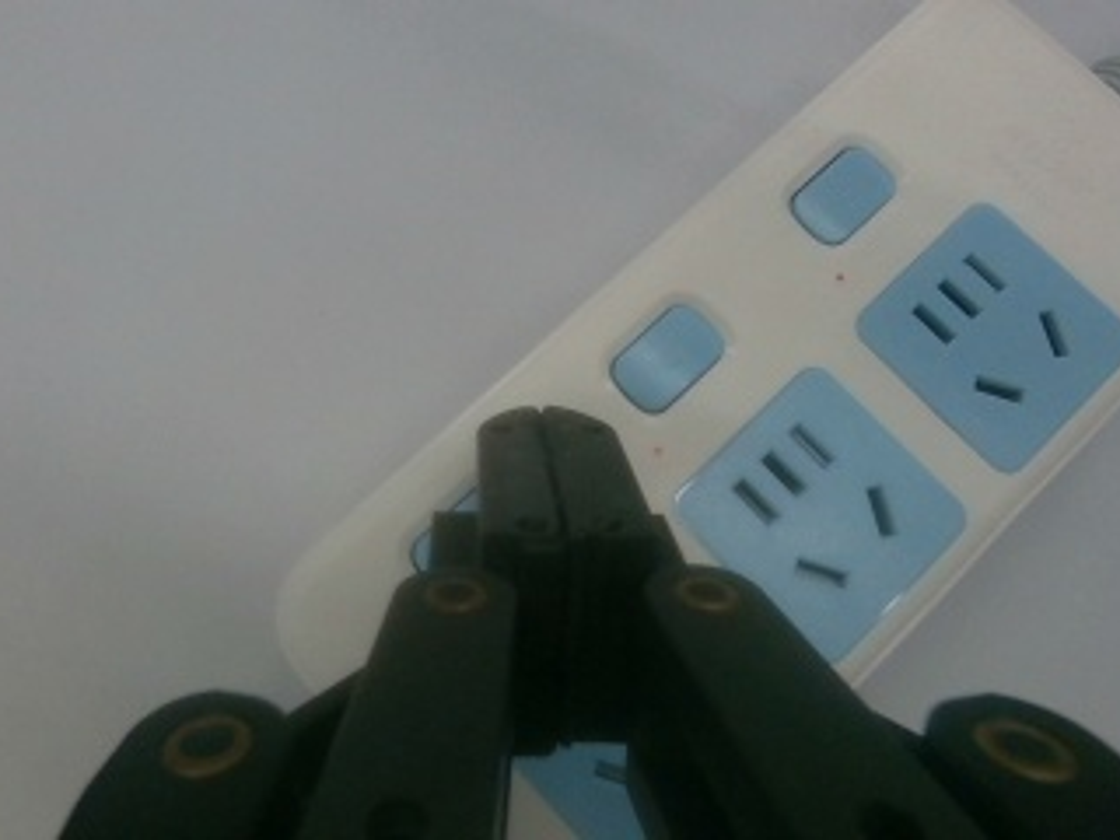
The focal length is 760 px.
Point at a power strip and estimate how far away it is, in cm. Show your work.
Position in the image: (883, 330)
Edges: (622, 275), (923, 611)
Size in the image = sqrt((923 - 622)^2 + (611 - 275)^2) = 451 px
Real size: about 6.9 cm
Distance = focal length * real size / size in the image = 760 * 6.9 / 451 = 11.6 cm
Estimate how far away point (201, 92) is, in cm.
16.0
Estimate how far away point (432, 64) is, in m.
0.162
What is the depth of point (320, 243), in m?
0.154
